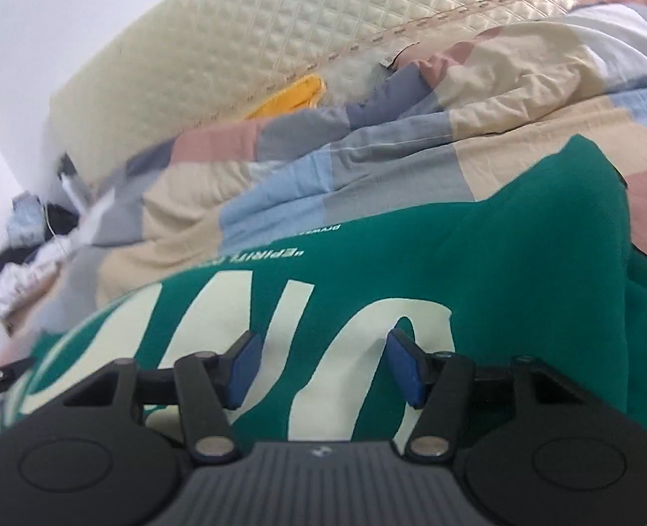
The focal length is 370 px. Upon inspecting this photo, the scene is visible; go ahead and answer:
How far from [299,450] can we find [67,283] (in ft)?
2.577

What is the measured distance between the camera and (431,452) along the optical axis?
56mm

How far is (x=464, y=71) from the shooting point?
1.484 ft

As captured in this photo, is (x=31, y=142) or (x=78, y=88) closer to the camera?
(x=78, y=88)

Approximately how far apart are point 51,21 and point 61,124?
1.297 ft

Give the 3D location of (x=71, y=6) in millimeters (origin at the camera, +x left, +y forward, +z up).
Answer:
(822, 754, 824)

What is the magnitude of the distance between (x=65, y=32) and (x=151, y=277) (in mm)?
1021

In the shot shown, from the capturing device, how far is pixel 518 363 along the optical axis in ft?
0.280

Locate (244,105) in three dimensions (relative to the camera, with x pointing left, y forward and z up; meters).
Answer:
(0.199, 0.845, 0.393)

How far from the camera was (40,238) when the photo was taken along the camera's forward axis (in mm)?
1012

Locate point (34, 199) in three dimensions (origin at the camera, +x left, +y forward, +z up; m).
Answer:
(1.120, 1.086, 0.237)

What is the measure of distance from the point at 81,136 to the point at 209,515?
1235mm

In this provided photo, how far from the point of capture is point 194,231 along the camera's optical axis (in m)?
0.518

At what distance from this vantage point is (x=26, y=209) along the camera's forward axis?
1027 mm

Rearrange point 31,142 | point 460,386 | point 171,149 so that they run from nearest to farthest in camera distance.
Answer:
point 460,386 < point 171,149 < point 31,142

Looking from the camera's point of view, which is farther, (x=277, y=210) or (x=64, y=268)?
(x=64, y=268)

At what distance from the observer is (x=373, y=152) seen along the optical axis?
1.507ft

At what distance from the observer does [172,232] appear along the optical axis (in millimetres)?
608

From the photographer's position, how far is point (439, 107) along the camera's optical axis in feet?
1.535

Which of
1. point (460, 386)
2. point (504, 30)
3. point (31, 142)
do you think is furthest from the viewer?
point (31, 142)

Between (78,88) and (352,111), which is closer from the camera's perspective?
(352,111)

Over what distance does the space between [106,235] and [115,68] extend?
0.534 metres

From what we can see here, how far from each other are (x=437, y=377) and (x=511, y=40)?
52.9 cm
